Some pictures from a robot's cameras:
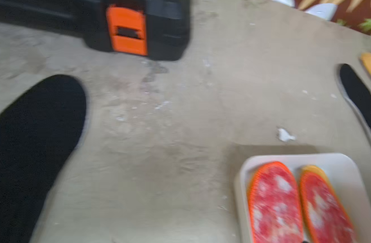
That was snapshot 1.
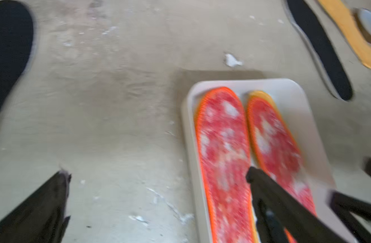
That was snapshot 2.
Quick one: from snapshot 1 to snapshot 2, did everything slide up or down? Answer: up
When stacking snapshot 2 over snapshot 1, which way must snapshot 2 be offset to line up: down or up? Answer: down
